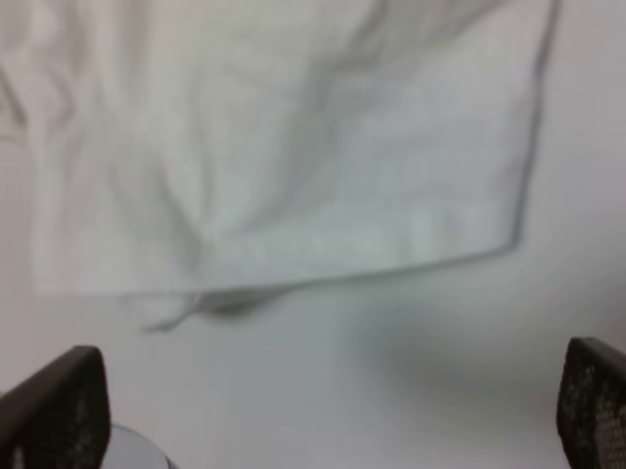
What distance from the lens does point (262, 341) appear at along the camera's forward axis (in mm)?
294

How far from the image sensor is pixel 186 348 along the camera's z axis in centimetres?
29.3

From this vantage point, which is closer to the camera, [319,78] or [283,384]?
[319,78]

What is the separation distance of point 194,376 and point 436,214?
14.9 centimetres

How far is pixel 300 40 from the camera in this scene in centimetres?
20.2

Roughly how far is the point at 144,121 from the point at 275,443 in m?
0.190

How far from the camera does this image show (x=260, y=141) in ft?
0.695

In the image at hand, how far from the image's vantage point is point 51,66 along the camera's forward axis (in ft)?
0.651

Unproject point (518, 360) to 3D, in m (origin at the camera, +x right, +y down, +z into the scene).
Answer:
(0.104, 0.064, 0.306)

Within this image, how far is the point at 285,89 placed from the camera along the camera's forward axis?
207 mm

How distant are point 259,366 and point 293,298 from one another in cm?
4.3

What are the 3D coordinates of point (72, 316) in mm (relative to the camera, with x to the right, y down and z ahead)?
(-114, 38, 282)

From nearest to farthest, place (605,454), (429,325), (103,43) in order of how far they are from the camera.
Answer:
(605,454) < (103,43) < (429,325)

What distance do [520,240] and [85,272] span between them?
7.49 inches

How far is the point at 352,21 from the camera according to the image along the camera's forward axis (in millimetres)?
201

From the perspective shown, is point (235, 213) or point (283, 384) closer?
point (235, 213)

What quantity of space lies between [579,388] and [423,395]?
211 millimetres

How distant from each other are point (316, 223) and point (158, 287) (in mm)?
62

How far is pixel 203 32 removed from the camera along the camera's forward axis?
198mm

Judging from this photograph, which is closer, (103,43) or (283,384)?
(103,43)

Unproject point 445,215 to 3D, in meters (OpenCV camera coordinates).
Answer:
(0.051, -0.008, 0.234)

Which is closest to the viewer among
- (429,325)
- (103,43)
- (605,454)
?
(605,454)

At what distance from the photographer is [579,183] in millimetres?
271
